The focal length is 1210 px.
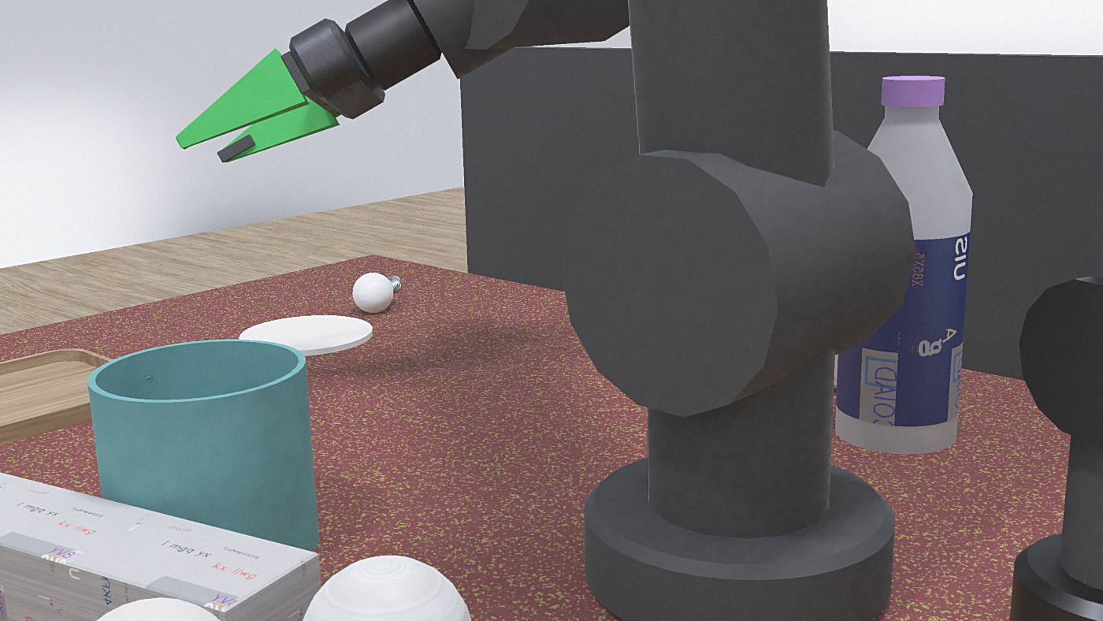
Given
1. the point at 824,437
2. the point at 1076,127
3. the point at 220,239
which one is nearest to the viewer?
the point at 824,437

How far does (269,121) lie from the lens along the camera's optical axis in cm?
72.8

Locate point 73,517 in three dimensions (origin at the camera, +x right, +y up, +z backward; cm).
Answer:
(-18.6, -8.1, -47.2)

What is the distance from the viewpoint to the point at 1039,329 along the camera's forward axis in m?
0.403

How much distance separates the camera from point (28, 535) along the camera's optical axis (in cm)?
45.7

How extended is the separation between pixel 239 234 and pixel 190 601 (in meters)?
5.167

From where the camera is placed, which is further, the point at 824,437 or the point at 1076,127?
the point at 1076,127

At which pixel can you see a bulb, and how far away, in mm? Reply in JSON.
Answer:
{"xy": [375, 291], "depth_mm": 910}

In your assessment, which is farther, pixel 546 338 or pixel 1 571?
pixel 546 338

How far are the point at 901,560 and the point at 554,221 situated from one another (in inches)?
27.13

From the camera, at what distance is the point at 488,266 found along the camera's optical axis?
4.032ft

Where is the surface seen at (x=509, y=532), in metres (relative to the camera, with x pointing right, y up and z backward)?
(-0.019, -0.099, -0.542)

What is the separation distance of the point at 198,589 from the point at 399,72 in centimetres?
35.2

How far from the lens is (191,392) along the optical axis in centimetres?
55.6

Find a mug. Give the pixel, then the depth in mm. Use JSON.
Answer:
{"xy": [211, 439], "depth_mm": 477}

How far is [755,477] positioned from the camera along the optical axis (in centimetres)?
44.5

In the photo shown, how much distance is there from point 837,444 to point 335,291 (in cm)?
49.6

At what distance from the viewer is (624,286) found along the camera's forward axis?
0.436m

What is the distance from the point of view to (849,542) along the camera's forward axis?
446 millimetres
